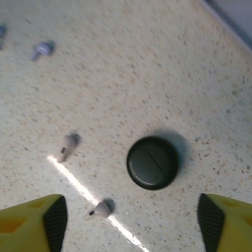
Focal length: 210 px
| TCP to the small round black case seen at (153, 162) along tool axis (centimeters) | 8.0 |
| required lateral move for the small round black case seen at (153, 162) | right |
